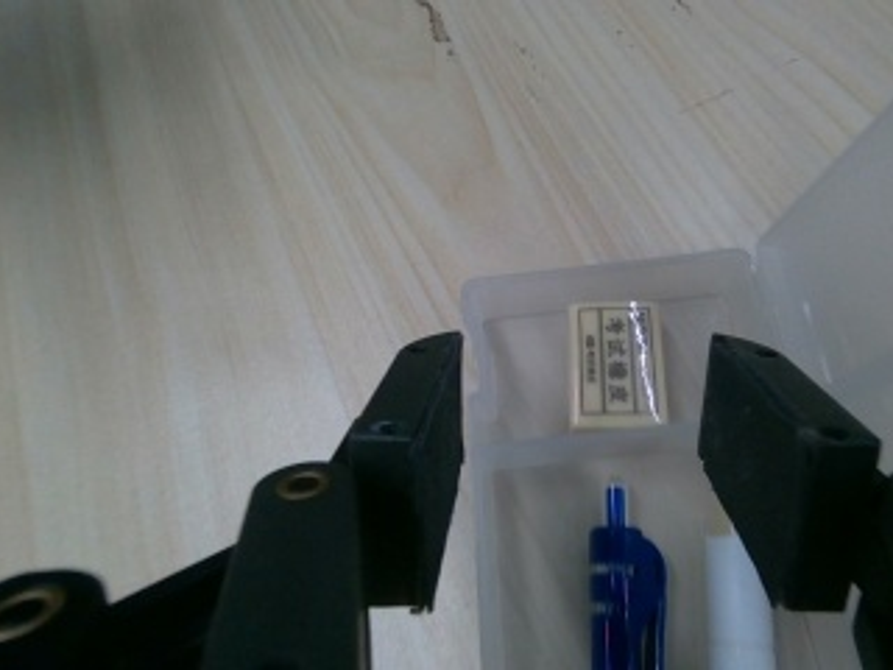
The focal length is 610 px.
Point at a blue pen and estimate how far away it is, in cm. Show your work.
Position in the image: (629, 579)
Endpoints: (593, 575), (665, 575)
Size in the image = 665 − 593 = 72 px
Actual size ≈ 1.5 cm
Distance = focal length × actual size ÷ size in the image = 610 × 1.5 ÷ 72 = 12.7 cm
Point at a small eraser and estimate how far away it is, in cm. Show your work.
Position in the image: (618, 355)
Endpoints: (618, 302), (618, 425)
Size in the image = 425 − 302 = 123 px
Actual size ≈ 3.1 cm
Distance = focal length × actual size ÷ size in the image = 610 × 3.1 ÷ 123 = 15.4 cm
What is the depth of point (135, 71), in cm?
22.1
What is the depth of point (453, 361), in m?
0.09
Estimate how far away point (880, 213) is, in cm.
11.1
